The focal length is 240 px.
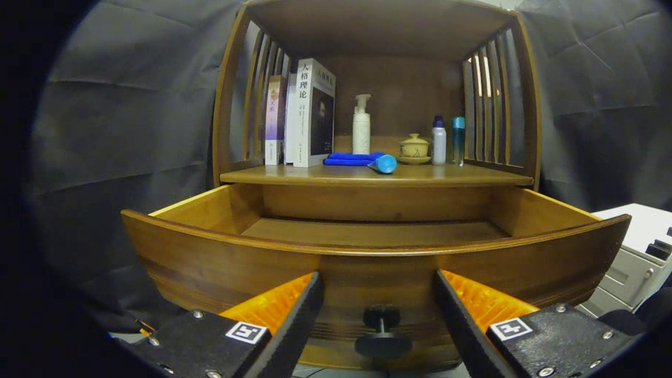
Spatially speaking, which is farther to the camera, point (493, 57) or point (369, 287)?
point (493, 57)

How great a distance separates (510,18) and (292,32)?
1.612 ft

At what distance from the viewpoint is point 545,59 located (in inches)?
25.88

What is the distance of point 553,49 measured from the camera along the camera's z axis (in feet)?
1.904

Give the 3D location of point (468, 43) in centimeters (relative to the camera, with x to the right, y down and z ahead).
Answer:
(31.7, -41.9, 42.0)

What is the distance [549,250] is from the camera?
0.124 m

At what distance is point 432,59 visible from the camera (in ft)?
1.886

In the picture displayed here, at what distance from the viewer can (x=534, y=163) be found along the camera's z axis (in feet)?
0.946

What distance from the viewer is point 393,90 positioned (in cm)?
62.1

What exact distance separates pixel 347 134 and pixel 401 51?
0.320m

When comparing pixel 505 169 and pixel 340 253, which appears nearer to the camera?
pixel 340 253

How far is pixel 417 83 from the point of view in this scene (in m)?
0.604

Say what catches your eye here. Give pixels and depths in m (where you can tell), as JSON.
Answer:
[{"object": "drawer knob", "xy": [382, 332]}, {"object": "countertop", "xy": [375, 175], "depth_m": 0.363}]

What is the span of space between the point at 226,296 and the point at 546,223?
1.290 feet

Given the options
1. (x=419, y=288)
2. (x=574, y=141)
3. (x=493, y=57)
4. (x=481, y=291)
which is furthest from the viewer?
(x=574, y=141)

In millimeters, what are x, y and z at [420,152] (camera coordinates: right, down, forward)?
(196, -99, 529)

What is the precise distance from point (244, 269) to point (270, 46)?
1.863 feet

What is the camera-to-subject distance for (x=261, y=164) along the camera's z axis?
0.523m
